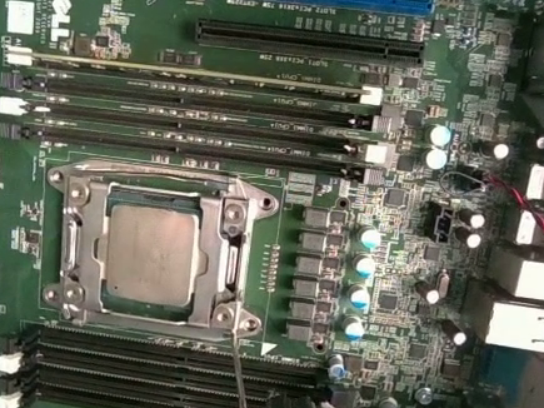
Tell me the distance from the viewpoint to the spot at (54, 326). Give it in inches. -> 9.1
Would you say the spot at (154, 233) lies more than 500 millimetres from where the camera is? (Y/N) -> N.
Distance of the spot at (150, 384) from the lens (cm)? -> 23.3
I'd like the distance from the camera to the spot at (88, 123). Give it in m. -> 0.215
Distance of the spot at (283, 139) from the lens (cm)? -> 21.4
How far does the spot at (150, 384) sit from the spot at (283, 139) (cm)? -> 13.2
